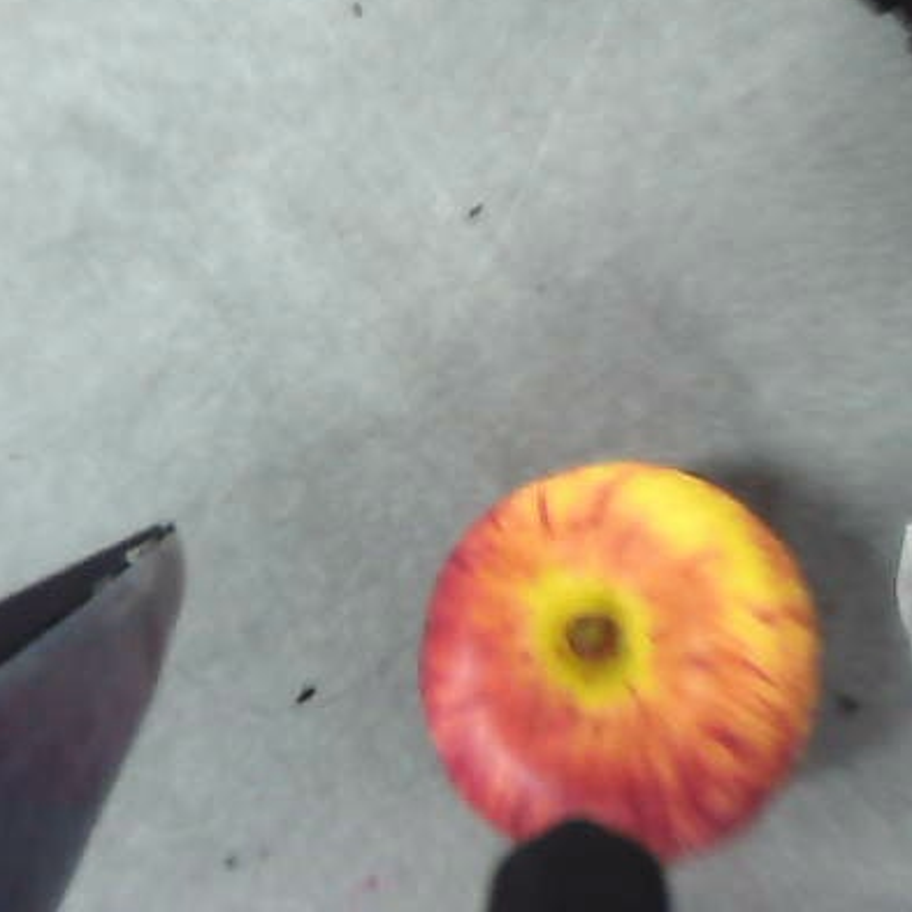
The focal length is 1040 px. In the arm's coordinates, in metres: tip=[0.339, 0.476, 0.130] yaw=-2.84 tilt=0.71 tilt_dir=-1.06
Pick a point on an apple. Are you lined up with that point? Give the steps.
Apple: pixel (623, 655)
Spot straight below the gripper: (607, 588)
Error right in the image ≈ 0.003 m
Error up in the image ≈ -0.010 m
Image right, in the arm's axes = (cos(yaw), sin(yaw)) = (cos(-2.84), sin(-2.84)) = (-0.955, -0.297)
Image up, in the arm's axes = (-sin(yaw), cos(yaw)) = (0.297, -0.955)
Move = error right × image right + error up × image up = 0.003 × (-0.955, -0.297) + (-0.010) × (0.297, -0.955) = (-0.006, 0.009) m
Target = tip + move = (0.339, 0.476) + (-0.006, 0.009) = (0.333, 0.485) m
Distance to move = √((-0.006)² + 0.009²) = 0.011 m
Lined up (within 0.02 m)? 0.011 < 0.02, so yes
